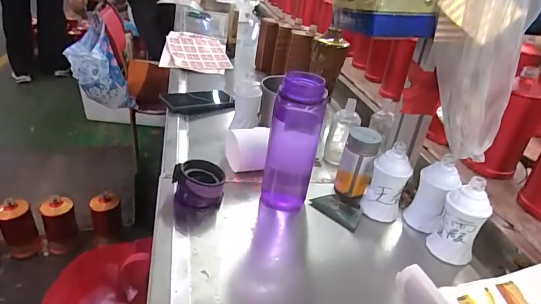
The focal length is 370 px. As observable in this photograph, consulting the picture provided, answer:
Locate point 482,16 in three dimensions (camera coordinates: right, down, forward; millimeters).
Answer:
(248, -158, 436)

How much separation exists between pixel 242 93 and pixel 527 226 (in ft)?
1.727

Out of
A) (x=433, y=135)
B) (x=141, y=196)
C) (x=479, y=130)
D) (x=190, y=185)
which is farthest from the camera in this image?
(x=141, y=196)

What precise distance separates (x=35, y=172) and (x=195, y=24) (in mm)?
1026

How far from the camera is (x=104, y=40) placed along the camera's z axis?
4.264ft

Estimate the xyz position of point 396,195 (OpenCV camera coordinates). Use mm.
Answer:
(188, 65, 555)

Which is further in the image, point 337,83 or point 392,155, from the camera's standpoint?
point 337,83

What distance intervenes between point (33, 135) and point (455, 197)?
7.049 ft

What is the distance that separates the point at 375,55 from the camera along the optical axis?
120.4 centimetres

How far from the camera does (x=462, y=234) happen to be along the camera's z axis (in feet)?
1.615

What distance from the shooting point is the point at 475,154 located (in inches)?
17.74

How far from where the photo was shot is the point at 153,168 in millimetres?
1985

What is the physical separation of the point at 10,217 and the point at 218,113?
73.2 centimetres

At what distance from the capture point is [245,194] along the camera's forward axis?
1.924 feet

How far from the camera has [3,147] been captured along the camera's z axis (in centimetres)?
178.8

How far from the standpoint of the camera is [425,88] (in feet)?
1.800

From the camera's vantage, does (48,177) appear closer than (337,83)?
No

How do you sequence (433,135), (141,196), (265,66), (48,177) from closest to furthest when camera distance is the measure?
(433,135), (265,66), (48,177), (141,196)

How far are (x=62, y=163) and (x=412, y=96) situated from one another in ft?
5.210

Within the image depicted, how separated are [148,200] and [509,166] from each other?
5.509 ft

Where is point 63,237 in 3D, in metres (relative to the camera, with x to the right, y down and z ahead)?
(-0.647, 0.267, 1.168)

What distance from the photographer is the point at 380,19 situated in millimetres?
451

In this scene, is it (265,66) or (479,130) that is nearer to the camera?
(479,130)
